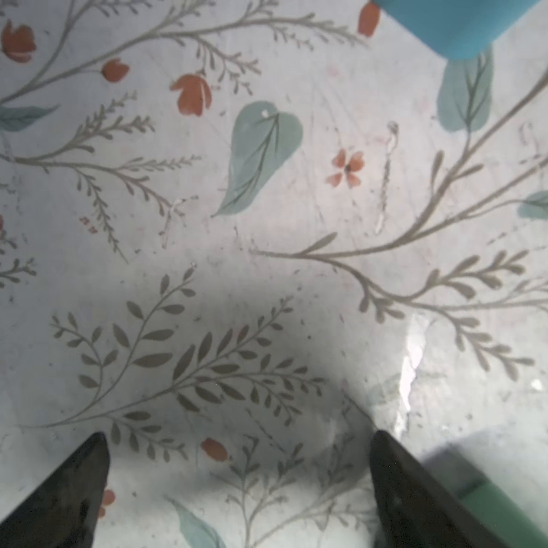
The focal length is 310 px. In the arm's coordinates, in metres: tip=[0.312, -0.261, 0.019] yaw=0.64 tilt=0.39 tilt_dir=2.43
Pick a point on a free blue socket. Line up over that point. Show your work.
Free blue socket: pixel (458, 27)
Spot straight below the gripper: (237, 436)
Offset right in the image ≈ 0.055 m
Offset up in the image ≈ 0.107 m
Image right, in the arm's axes = (cos(yaw), sin(yaw)) = (cos(0.64), sin(0.64)) = (0.802, 0.597)
Image up, in the arm's axes = (-sin(yaw), cos(yaw)) = (-0.597, 0.802)
Move = offset right × image right + offset up × image up = 0.055 × (0.802, 0.597) + 0.107 × (-0.597, 0.802) = (-0.020, 0.119) m
Target = tip + move = (0.312, -0.261) + (-0.020, 0.119) = (0.292, -0.142) m
Distance to move = √((-0.020)² + 0.119²) = 0.121 m
Lined up before moving (within 0.02 m)? 0.121 ≥ 0.02, so no
